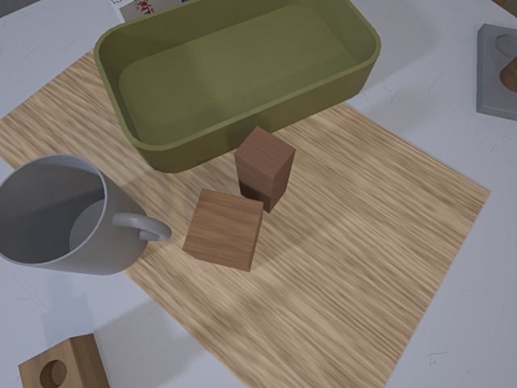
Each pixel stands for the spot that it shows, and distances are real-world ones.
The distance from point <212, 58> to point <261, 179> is 21 cm.
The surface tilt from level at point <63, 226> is 88°.
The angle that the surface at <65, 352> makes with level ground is 0°.
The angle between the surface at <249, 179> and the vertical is 0°.
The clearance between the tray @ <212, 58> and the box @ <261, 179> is 4 cm.
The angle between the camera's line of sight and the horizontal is 70°.
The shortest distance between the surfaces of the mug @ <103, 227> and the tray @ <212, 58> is 4 cm.
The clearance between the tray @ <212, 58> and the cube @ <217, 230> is 5 cm.
